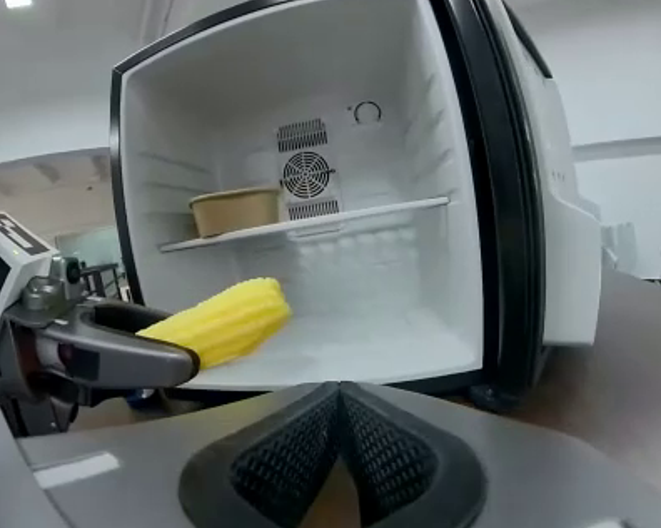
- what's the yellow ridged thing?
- A corn cob, likely a toy
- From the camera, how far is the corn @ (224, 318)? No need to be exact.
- 168 millimetres
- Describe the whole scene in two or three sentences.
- A small white fridge with black trim stands open, with a tan bowl-like container on its shelf and a round fan vent on the back wall. A dark gripper on the left holds a yellow corn cob in front of the lower compartment. Another pair of black gripper fingers shows at the bottom of the frame.
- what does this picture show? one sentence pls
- A robot gripper holding a yellow corn cob at the opening of a mini fridge that has a tan container on its shelf.
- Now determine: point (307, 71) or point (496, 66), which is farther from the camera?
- point (307, 71)
